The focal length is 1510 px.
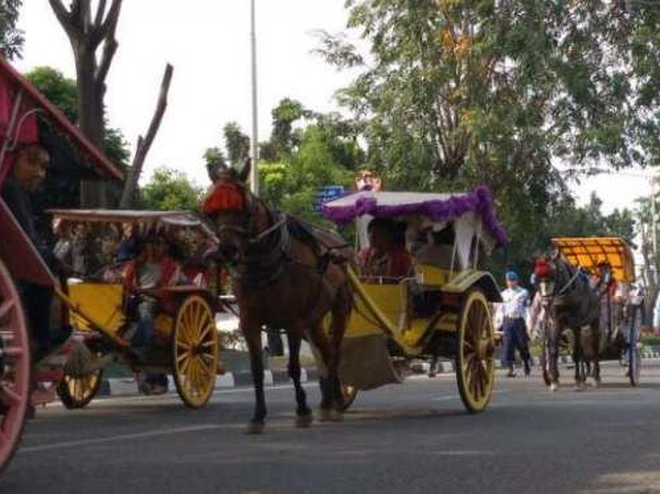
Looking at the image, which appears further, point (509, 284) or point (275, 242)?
point (509, 284)

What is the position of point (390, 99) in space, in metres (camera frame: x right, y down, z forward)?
(1.27, -3.07, 31.43)

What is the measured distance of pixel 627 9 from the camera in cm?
3084

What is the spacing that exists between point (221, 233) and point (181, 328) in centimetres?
368

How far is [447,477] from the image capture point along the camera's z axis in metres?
8.41

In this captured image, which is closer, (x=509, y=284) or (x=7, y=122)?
(x=7, y=122)

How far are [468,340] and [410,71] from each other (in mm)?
17462

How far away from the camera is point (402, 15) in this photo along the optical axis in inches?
1239

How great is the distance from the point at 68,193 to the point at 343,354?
19695 millimetres

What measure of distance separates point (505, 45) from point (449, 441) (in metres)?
20.1

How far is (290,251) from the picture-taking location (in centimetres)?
1171

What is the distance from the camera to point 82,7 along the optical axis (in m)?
20.2

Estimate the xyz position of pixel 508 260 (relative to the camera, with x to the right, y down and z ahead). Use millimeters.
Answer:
(7851, 611, 66230)

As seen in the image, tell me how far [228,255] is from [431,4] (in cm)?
2125

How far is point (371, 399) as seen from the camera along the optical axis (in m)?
16.2

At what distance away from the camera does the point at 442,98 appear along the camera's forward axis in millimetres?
31912

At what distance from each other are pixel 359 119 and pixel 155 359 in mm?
19183

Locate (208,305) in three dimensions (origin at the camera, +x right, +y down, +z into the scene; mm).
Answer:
(-1205, 583, 14980)

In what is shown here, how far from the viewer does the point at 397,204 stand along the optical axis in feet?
44.9

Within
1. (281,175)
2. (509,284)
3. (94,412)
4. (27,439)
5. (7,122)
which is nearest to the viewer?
(7,122)

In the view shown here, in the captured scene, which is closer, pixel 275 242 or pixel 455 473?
pixel 455 473

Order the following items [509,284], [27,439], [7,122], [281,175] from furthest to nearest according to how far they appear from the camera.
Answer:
[281,175], [509,284], [27,439], [7,122]

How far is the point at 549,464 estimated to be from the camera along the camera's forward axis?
9.06 metres
